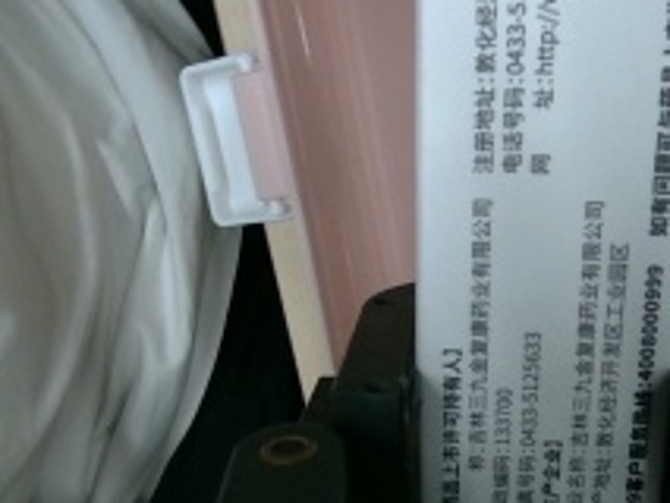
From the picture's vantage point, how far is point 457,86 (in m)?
0.073

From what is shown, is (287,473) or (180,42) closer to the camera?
(287,473)

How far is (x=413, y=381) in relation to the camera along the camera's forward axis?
80 millimetres

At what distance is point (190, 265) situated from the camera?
1.172 feet

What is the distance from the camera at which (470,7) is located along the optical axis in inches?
2.81

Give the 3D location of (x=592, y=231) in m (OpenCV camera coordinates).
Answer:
(0.029, -0.002, 0.073)

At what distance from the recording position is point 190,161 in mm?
344

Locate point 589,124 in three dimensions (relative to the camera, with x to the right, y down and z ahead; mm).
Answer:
(27, -14, 71)

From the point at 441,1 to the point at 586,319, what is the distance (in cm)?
3.8

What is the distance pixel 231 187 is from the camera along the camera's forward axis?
214 mm

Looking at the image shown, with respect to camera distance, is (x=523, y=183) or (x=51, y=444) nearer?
(x=523, y=183)

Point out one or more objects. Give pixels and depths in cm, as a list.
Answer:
- box [555,234]: 7.4 cm

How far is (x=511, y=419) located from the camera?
0.259 feet

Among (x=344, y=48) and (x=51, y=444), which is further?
(x=51, y=444)

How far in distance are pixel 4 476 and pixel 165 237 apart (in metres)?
0.125

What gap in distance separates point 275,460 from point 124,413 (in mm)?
316

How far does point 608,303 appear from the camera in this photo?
0.074 meters
